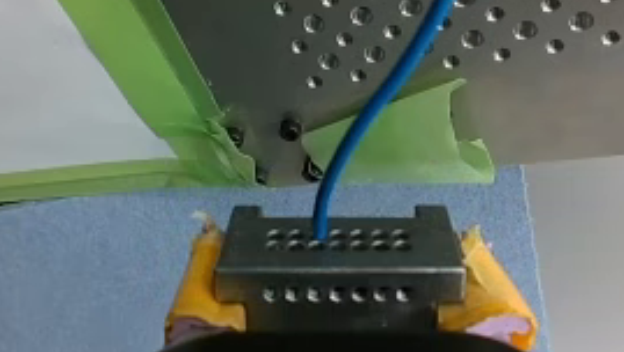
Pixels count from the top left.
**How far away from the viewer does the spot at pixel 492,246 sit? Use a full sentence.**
The depth of the spot at pixel 492,246 is 42.7 cm.

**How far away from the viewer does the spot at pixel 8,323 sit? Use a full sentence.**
The depth of the spot at pixel 8,323 is 49.0 cm.

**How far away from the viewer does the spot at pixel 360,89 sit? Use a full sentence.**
The depth of the spot at pixel 360,89 is 30.9 cm.

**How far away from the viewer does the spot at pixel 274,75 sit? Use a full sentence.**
The depth of the spot at pixel 274,75 is 31.0 cm.

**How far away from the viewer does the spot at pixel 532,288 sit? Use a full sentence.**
The depth of the spot at pixel 532,288 is 44.7 cm.

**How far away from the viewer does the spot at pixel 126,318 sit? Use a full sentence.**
The depth of the spot at pixel 126,318 is 48.0 cm.

